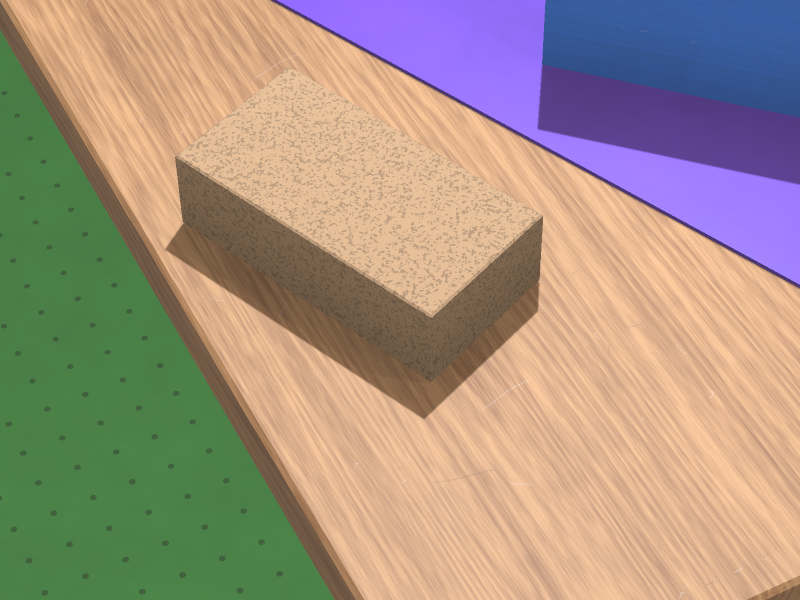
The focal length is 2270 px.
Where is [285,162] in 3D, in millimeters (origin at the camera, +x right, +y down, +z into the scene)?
(-43, -51, 846)

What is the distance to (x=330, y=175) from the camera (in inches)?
33.11

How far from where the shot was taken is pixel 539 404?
0.82 m

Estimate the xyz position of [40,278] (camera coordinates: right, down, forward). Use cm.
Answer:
(-29.8, -1.8, 188.1)

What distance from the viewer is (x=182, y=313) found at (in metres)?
0.85

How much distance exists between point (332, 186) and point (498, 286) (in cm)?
7.2

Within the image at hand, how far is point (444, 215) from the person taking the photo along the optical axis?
827 mm

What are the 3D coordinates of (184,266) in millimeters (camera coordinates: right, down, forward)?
(-82, -13, 862)

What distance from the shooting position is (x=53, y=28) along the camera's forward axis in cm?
95.1

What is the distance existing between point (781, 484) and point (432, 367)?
13.0cm

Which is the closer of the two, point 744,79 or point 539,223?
point 539,223

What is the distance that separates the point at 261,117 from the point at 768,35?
0.20m

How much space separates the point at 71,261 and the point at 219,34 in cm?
96.9

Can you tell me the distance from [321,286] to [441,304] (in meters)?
0.06

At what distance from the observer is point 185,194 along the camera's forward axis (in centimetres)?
86.1

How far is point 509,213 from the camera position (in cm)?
82.8

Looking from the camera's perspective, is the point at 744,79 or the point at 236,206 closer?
the point at 236,206

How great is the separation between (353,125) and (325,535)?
0.17 m

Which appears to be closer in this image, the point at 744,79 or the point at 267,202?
the point at 267,202

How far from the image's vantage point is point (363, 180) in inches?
33.04

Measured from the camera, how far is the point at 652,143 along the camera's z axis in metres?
0.90
